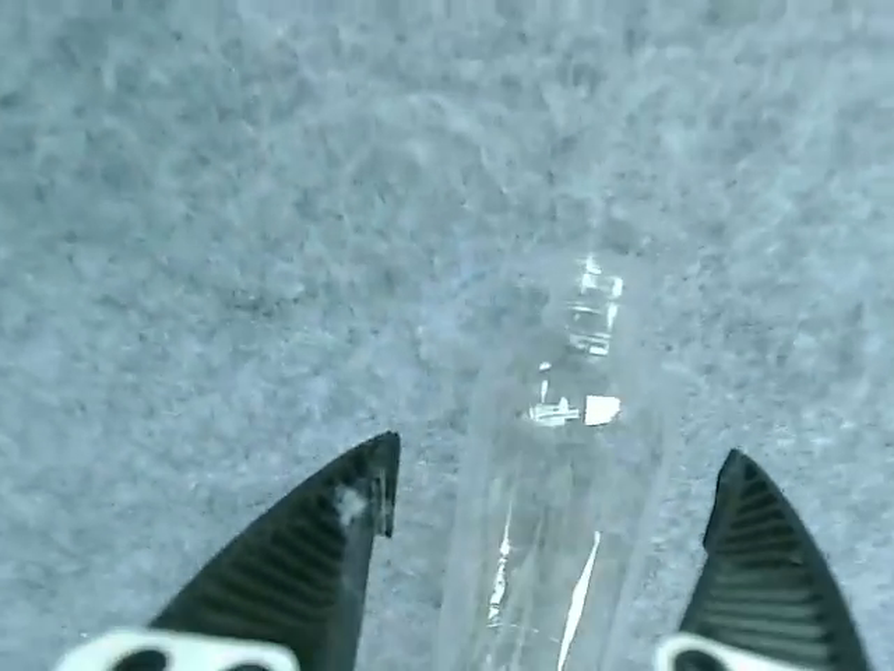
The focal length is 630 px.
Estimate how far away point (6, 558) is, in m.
0.167
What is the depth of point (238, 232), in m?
0.136
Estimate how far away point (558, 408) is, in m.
0.151
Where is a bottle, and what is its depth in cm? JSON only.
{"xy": [563, 469], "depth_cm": 15.6}
